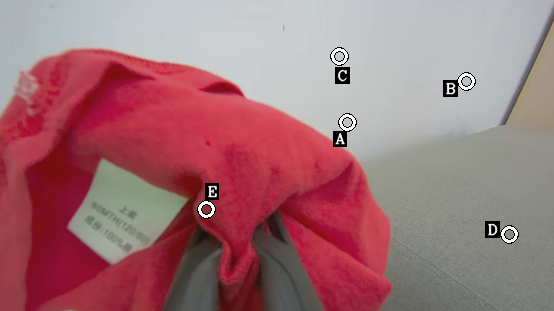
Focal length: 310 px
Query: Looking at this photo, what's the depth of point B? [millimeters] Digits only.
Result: 1145
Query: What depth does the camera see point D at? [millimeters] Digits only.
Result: 512
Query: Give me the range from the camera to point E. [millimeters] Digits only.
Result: 77
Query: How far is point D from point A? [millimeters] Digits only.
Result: 408
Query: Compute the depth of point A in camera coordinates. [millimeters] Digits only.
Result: 811
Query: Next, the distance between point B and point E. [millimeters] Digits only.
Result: 1283
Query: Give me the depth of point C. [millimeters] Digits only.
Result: 694
